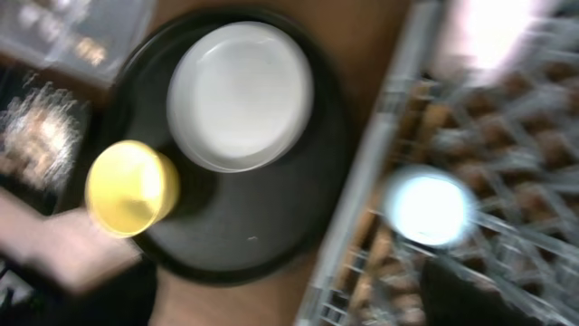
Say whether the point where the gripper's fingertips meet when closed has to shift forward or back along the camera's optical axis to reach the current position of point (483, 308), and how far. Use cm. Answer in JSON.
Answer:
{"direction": "back", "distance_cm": 2.9}

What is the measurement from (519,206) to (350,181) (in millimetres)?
166

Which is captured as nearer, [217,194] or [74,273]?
[217,194]

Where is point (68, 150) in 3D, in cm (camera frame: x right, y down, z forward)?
(-35.2, -1.8, 46.8)

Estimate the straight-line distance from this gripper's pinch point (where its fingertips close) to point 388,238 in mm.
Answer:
255

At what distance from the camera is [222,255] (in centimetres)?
38.5

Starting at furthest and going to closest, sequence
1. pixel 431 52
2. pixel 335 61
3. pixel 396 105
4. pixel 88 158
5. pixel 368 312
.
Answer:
1. pixel 88 158
2. pixel 335 61
3. pixel 368 312
4. pixel 431 52
5. pixel 396 105

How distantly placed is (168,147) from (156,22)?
0.625 feet

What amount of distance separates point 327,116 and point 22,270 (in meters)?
0.563

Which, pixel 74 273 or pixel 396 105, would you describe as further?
pixel 74 273

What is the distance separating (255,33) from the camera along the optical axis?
1.216 feet

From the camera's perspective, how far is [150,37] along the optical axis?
414 mm

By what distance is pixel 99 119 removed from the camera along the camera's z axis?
0.442 meters

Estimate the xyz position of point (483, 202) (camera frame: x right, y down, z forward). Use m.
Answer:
(0.200, 0.041, 0.296)

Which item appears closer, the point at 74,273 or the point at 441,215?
the point at 441,215

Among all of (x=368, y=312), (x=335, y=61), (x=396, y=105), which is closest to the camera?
(x=396, y=105)

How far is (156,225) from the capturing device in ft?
1.361

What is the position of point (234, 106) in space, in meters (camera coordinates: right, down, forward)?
(-0.069, -0.073, 0.388)

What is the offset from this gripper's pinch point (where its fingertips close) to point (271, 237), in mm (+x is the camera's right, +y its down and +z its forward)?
(-19, 60, 273)

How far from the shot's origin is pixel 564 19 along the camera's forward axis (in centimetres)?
27.3

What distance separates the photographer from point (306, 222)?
35.6cm

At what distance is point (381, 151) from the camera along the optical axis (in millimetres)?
271

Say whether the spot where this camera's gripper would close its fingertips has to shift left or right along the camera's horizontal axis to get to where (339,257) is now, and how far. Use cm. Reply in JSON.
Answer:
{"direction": "right", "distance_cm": 5.6}

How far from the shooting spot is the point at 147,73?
43.3cm

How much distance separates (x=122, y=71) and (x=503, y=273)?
0.532 metres

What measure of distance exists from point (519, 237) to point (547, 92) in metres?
0.142

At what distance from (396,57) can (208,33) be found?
0.826 feet
